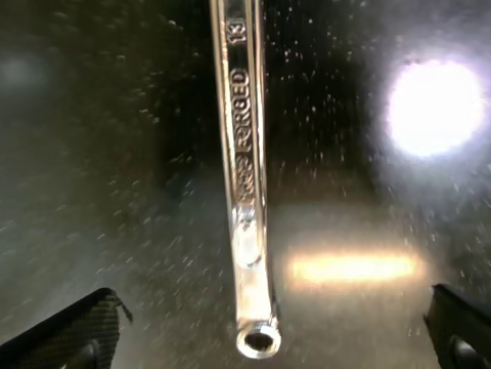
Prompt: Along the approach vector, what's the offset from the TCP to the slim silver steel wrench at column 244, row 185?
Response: 2.3 centimetres.

